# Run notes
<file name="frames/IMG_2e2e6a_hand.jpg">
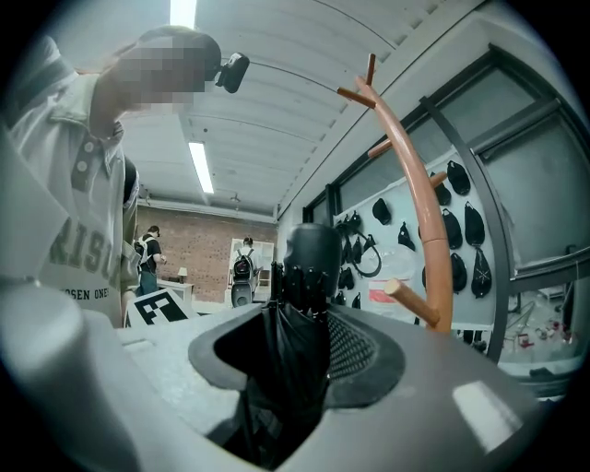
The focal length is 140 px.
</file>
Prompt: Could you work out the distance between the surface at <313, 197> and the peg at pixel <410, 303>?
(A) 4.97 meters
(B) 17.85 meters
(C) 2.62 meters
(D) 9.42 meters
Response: C

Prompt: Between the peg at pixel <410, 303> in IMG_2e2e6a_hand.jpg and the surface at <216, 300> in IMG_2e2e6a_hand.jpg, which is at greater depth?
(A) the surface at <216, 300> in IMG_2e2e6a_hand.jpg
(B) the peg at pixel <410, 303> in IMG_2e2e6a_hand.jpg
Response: A

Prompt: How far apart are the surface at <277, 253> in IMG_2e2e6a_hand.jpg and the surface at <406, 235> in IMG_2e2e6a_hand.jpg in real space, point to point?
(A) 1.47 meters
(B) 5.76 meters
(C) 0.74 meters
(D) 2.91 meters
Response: D

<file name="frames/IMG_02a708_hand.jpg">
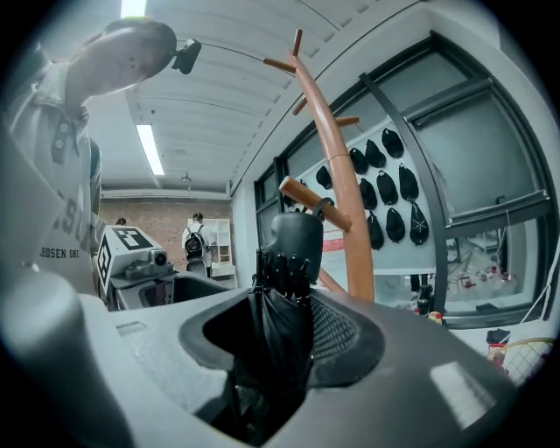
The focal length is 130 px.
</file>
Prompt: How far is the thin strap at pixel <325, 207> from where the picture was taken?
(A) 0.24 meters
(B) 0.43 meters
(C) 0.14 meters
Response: C

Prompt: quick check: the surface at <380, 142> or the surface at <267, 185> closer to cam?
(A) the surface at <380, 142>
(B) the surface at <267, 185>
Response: A

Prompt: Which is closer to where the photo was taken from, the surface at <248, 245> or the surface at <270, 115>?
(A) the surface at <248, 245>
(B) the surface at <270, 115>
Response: B

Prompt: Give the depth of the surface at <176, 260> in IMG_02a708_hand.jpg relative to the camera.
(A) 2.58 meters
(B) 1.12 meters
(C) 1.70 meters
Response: A

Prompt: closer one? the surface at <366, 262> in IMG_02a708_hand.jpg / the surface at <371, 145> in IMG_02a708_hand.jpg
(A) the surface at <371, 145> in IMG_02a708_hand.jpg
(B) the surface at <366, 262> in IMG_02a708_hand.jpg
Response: B

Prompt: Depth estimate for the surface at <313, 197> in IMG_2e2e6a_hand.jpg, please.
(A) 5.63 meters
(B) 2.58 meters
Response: B

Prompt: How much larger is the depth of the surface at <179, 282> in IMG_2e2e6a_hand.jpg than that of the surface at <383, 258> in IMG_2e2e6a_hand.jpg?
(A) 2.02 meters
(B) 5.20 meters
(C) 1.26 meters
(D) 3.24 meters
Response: A

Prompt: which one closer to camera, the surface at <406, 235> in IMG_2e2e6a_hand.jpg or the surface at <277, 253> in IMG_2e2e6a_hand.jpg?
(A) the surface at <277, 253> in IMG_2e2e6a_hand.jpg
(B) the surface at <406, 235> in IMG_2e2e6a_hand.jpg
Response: B

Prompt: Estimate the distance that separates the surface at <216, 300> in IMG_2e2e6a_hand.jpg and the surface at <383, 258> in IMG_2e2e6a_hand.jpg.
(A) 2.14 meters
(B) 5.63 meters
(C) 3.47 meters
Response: C

